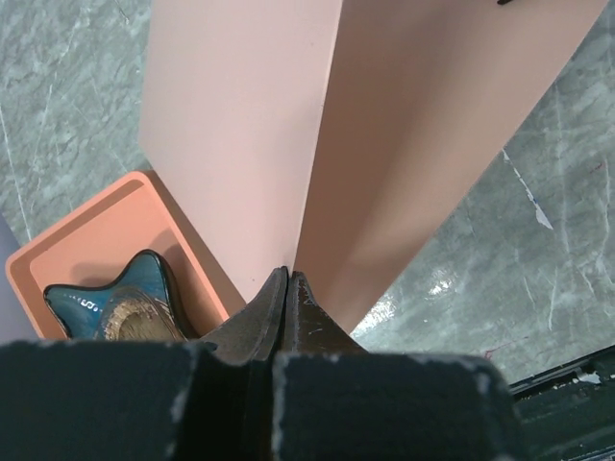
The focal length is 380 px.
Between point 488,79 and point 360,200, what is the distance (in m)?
0.07

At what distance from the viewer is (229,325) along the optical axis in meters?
0.09

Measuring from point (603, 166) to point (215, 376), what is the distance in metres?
0.34

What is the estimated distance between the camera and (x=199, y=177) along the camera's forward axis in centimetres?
23.0

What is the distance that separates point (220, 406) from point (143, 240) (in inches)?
14.76

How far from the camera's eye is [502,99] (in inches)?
6.15

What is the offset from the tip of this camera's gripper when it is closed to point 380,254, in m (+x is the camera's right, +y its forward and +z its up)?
(0.038, 0.014, 0.009)

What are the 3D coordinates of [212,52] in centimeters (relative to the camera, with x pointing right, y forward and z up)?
(-4.9, 19.7, 9.5)

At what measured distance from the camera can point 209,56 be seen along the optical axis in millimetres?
201

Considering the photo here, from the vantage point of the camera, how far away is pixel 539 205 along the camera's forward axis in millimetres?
295

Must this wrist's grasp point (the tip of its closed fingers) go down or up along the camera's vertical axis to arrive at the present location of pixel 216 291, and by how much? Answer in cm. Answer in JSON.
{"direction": "down", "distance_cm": 3.6}

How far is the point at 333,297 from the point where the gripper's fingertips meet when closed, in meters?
0.02

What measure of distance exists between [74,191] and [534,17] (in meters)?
0.45

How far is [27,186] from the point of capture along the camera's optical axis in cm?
44.3

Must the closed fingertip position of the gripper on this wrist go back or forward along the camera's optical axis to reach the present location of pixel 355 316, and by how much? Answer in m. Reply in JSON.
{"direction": "forward", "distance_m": 0.025}

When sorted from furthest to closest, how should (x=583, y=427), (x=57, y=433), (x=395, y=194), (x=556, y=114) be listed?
(x=583, y=427)
(x=556, y=114)
(x=395, y=194)
(x=57, y=433)

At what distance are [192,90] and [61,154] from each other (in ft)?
0.94

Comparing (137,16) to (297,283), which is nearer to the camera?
(297,283)

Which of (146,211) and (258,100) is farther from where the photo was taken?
(146,211)

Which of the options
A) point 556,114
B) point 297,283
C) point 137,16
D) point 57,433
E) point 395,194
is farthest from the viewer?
point 137,16

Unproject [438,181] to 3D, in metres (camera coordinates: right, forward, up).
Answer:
(0.056, 0.159, 0.022)

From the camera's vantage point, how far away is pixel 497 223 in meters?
0.31

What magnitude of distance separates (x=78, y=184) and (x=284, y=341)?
432mm

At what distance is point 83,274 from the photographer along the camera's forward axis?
1.353 ft

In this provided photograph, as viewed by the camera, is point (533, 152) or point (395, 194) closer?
point (395, 194)

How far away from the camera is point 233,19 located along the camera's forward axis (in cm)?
17.4

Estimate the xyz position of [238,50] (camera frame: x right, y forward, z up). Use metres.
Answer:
(-0.031, 0.170, 0.083)
